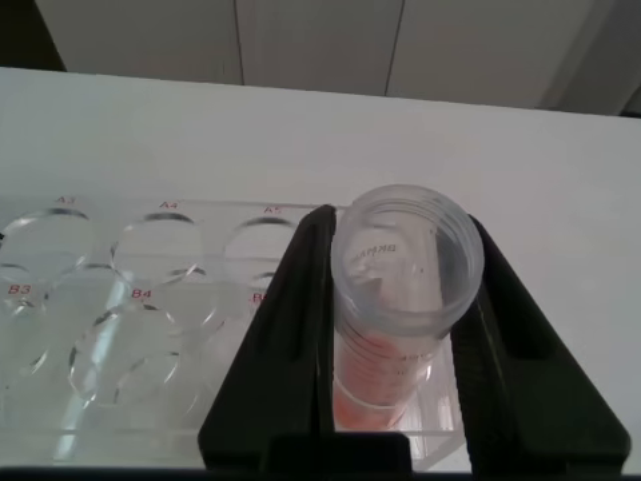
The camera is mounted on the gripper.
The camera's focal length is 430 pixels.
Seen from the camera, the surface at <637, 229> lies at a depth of 25 centimeters.
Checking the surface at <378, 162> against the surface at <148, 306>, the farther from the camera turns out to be the surface at <378, 162>.
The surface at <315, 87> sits 120 centimeters from the camera.
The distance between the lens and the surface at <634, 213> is 26 centimeters.
